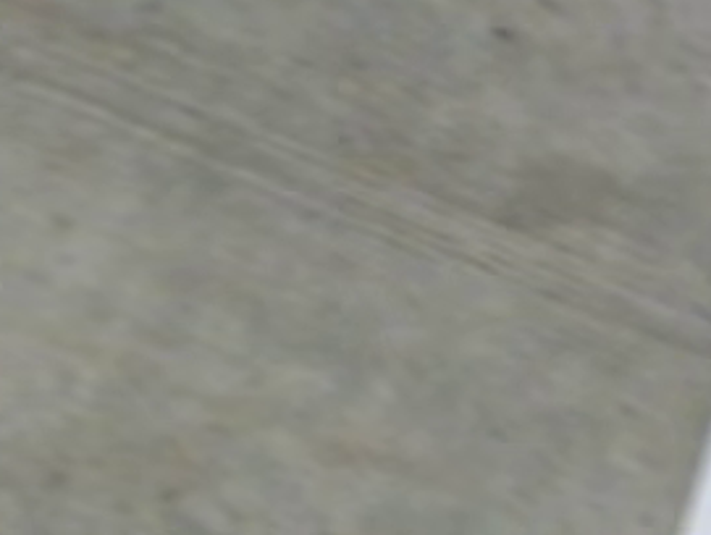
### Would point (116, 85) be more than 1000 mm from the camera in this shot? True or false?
False.

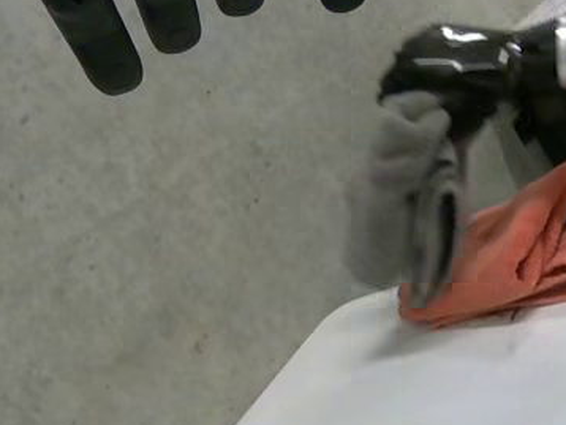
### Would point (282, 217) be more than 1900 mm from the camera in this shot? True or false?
False.

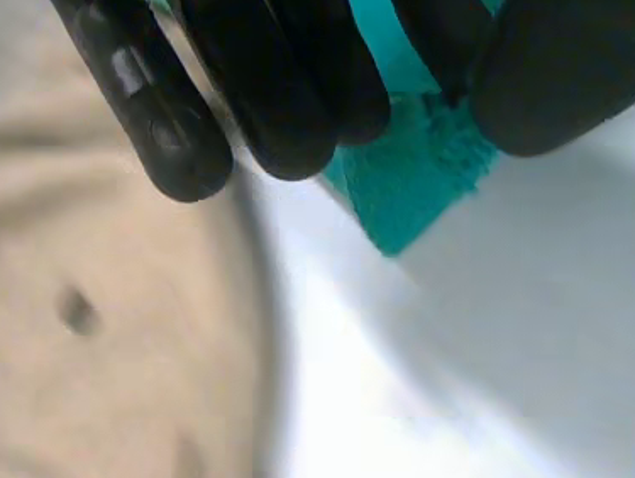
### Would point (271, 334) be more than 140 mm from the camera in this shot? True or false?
True.

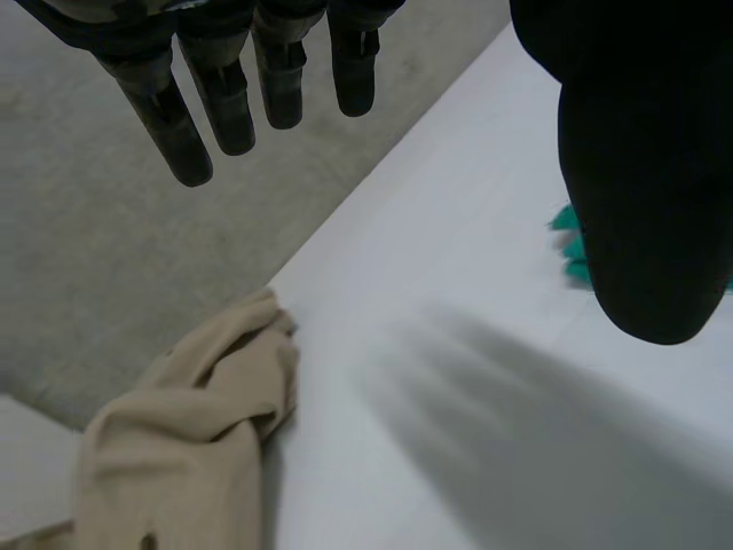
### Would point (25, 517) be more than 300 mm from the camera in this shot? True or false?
True.

